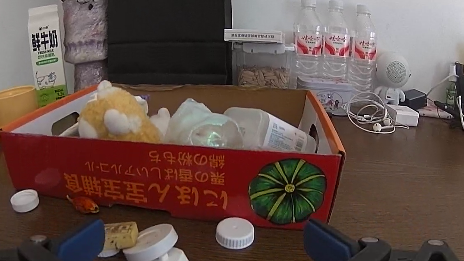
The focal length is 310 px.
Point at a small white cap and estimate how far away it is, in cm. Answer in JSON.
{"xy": [235, 234], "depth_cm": 22.1}
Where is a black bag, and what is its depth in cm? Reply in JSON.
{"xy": [169, 15], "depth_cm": 55.3}
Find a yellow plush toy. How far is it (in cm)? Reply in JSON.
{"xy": [114, 115], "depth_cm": 23.4}
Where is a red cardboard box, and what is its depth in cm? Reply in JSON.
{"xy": [274, 189], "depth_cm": 22.3}
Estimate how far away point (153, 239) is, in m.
0.201
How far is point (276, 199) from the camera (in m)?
0.227
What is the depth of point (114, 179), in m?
0.250
